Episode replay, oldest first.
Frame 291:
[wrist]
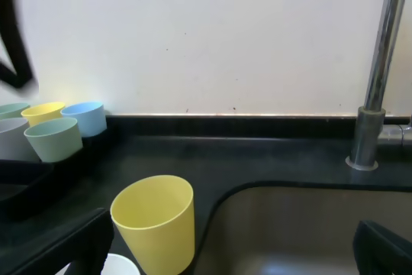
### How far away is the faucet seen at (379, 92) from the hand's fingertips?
340 mm

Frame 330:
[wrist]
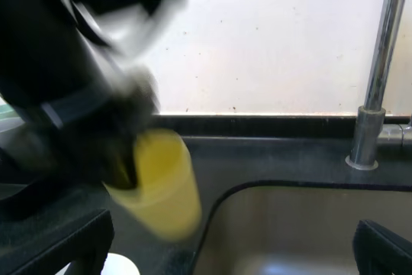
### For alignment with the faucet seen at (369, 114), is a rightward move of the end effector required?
yes

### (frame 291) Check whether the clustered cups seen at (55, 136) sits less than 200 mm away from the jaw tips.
no

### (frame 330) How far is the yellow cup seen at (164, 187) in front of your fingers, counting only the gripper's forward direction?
108 mm

